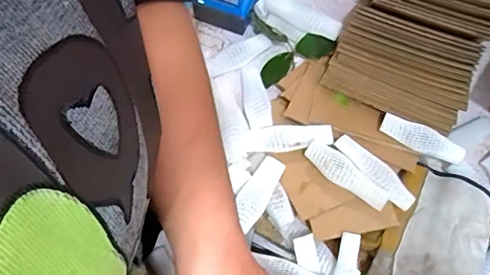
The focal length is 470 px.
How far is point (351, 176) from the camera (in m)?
0.436
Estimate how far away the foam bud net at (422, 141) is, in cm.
47.5
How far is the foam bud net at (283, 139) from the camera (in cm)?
46.9
